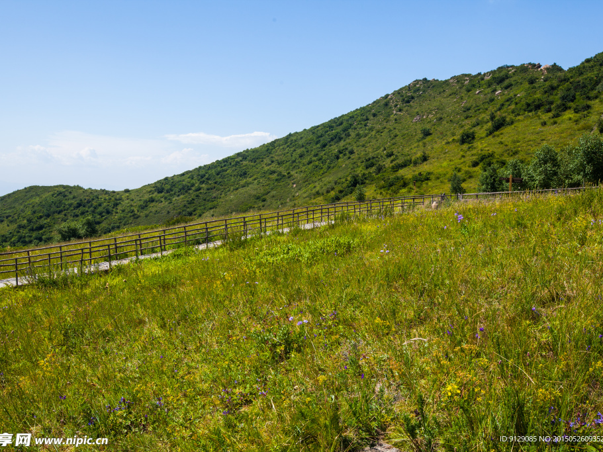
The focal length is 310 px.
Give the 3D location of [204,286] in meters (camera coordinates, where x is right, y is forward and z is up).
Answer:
(-2.05, 6.61, -1.29)

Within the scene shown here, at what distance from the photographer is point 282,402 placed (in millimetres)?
2604

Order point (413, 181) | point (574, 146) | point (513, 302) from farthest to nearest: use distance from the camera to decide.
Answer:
point (413, 181)
point (574, 146)
point (513, 302)

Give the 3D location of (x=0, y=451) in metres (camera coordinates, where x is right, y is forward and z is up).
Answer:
(-2.85, 2.99, -2.14)

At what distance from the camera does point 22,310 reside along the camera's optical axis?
793cm

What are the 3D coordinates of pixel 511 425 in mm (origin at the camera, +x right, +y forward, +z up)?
(1275, 1840, -1210)

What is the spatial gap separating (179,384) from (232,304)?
1.90 meters

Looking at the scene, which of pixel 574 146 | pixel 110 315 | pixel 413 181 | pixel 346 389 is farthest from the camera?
pixel 413 181

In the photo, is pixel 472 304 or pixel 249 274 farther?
pixel 249 274

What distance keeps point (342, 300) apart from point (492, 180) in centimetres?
5933

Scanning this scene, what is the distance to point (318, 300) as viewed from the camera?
4523 mm

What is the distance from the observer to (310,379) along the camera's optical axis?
2828 mm

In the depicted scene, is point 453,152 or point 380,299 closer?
point 380,299

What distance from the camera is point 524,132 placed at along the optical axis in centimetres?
7322

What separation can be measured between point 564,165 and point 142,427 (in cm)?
5546

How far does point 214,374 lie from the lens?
3317mm

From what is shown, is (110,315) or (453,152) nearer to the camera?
(110,315)

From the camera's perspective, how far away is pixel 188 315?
5343 mm

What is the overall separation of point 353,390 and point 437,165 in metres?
78.5

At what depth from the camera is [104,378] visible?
3848 mm

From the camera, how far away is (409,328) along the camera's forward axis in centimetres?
344

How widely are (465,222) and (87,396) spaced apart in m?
7.60

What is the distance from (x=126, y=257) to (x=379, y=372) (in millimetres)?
19561
